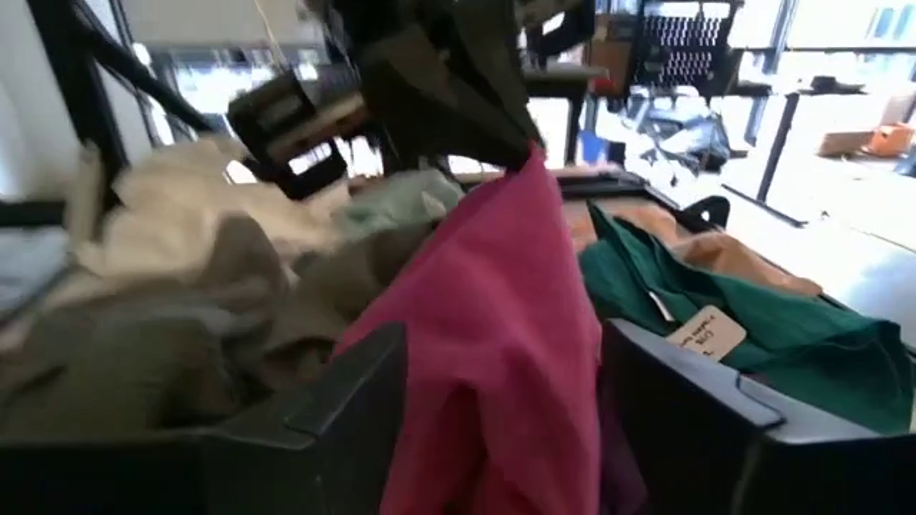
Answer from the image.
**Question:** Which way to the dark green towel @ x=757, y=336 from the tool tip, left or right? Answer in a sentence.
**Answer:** To line up with the dark green towel @ x=757, y=336, the gripper must shift right.

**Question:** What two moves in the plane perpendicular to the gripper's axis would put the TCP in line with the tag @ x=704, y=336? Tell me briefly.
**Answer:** It's 14.7 cm right and 9.9 cm down.

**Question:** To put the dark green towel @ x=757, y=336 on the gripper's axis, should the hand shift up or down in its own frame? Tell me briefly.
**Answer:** Shift down.

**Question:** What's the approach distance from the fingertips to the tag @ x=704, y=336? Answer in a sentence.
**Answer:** Depth-wise, along the approach, the tag @ x=704, y=336 lies in front of the fingers by 17.3 cm.

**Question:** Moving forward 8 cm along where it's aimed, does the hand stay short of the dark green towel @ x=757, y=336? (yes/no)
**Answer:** yes

